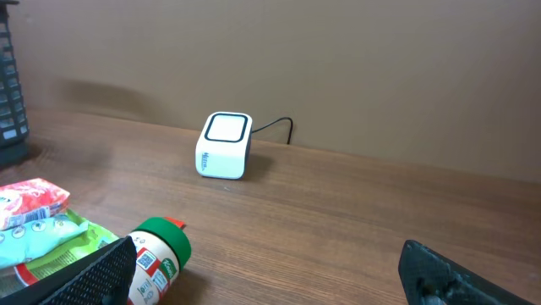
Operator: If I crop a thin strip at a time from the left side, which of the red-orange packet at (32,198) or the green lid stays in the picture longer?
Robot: the green lid
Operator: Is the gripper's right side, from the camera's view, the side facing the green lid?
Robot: no
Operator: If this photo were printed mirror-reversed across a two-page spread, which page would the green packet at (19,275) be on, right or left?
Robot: right
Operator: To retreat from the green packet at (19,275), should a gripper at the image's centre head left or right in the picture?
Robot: right
